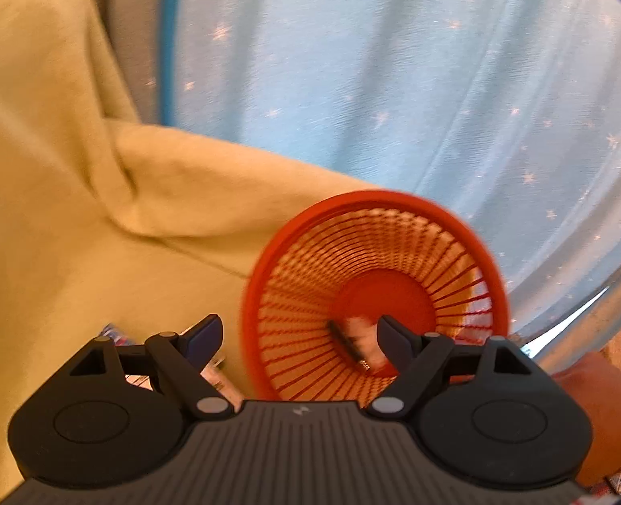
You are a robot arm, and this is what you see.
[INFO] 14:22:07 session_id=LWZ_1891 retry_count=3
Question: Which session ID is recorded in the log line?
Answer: The session ID is LWZ_1891.

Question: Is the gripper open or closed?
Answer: The gripper is open.

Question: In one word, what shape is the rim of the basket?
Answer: Round

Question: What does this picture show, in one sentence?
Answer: A black gripper is in front of a tilted red-orange plastic basket with a few small items in it, with a yellow cloth and a light blue star-patterned curtain behind.

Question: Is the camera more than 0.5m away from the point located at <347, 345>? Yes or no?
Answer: no

